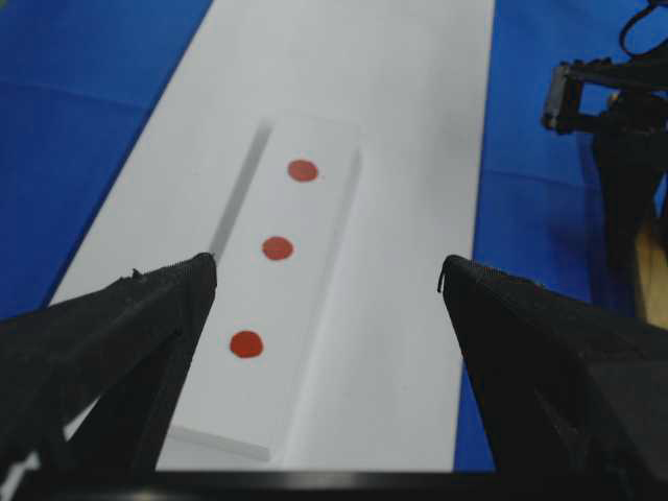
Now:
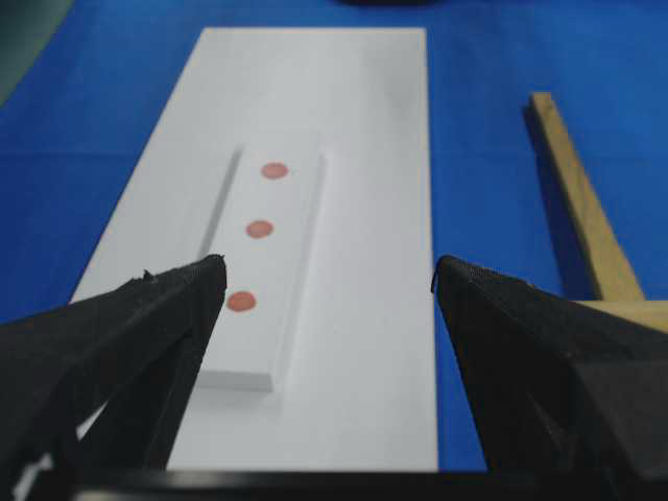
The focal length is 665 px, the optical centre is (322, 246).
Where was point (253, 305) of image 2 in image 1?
[259, 351]
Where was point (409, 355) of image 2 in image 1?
[427, 434]
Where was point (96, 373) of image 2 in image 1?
on the gripper
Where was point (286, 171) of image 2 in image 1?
[316, 173]
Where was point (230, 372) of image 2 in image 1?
[224, 437]
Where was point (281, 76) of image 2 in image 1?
[321, 35]
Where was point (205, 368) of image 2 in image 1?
[196, 429]
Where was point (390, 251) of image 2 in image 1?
[421, 292]
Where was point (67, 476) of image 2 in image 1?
on the gripper
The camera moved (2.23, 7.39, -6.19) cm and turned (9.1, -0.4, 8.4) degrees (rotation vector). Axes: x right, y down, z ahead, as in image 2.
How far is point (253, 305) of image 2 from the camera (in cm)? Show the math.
In image 1: (259, 351)
Lens distortion: small
With the camera's turn undone = (259, 351) rotated by (-9.1, 0.4, -8.4) degrees = (286, 471)
Parallax in y = 471 - 305 = 166 px
Pixels from centre = 471 - 246 = 225 px
Depth = (focal length · move down - pixels from centre · move ahead) / parallax = (665 · 7.39 - 225 · (-6.19)) / 166 = (4914.35 - (-1392.75)) / 166 = 6307.1 / 166 = 38.0 cm
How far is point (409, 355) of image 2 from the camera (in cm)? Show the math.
In image 1: (427, 434)
Lens distortion: small
With the camera's turn undone = (427, 434) rotated by (-9.1, 0.4, -8.4) degrees = (474, 535)
Parallax in y = 535 - 355 = 180 px
Pixels from centre = 535 - 246 = 289 px
Depth = (focal length · move down - pixels from centre · move ahead) / parallax = (665 · 7.39 - 289 · (-6.19)) / 180 = (4914.35 - (-1788.91)) / 180 = 6703.26 / 180 = 37.2 cm
